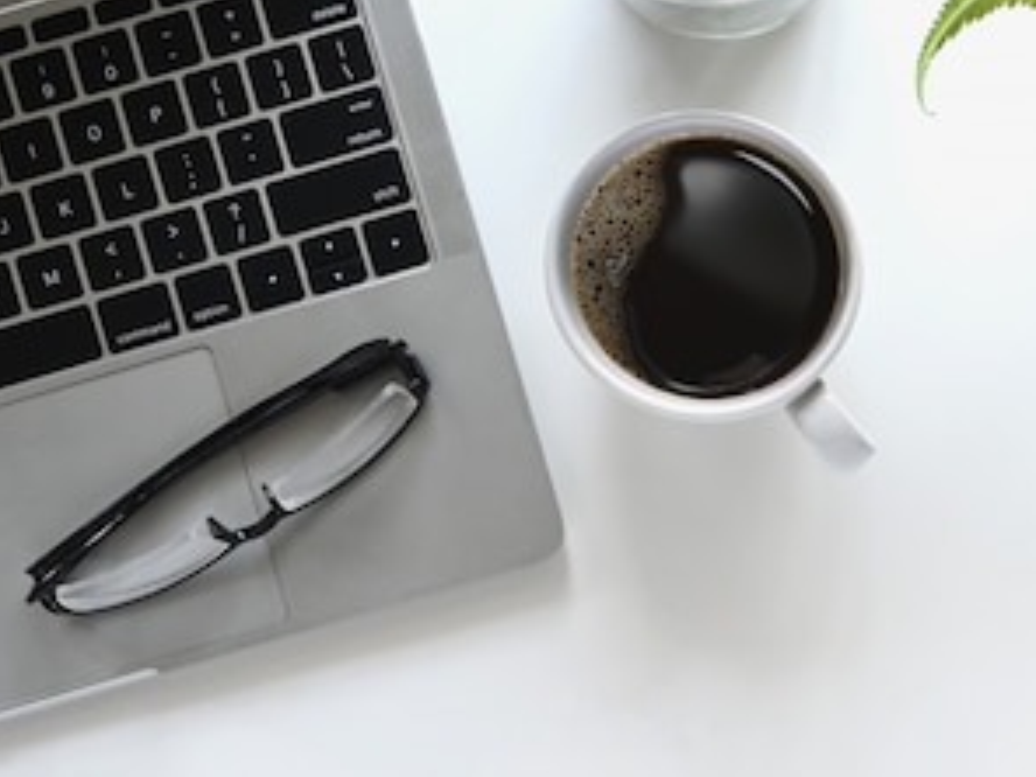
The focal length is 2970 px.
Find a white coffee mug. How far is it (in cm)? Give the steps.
Position in the image: (624, 250)
Edge pixels: (586, 162), (873, 449)
Apparent span = sqrt((873 - 586)**2 + (449 - 162)**2) = 406 px
True span ~ 11.5 cm
Distance from the camera = focal length * true span / apparent span = 2970 * 11.5 / 406 = 84.1 cm
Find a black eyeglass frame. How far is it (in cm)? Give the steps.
Position in the image: (218, 446)
Edge pixels: (29, 589), (411, 351)
Apparent span = sqrt((411 - 29)**2 + (589 - 351)**2) = 450 px
True span ~ 13.1 cm
Distance from the camera = focal length * true span / apparent span = 2970 * 13.1 / 450 = 86.5 cm
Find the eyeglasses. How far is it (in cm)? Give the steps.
Position in the image: (274, 491)
Edge pixels: (40, 603), (421, 369)
Apparent span = sqrt((421 - 40)**2 + (603 - 369)**2) = 447 px
True span ~ 13.0 cm
Distance from the camera = focal length * true span / apparent span = 2970 * 13.0 / 447 = 86.4 cm
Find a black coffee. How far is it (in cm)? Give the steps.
Position in the image: (705, 267)
Edge pixels: (579, 215), (831, 316)
Apparent span = sqrt((831 - 579)**2 + (316 - 215)**2) = 271 px
True span ~ 7.9 cm
Distance from the camera = focal length * true span / apparent span = 2970 * 7.9 / 271 = 86.6 cm
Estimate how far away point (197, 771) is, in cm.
90.1
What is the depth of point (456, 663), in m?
0.896
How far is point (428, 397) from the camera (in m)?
0.865
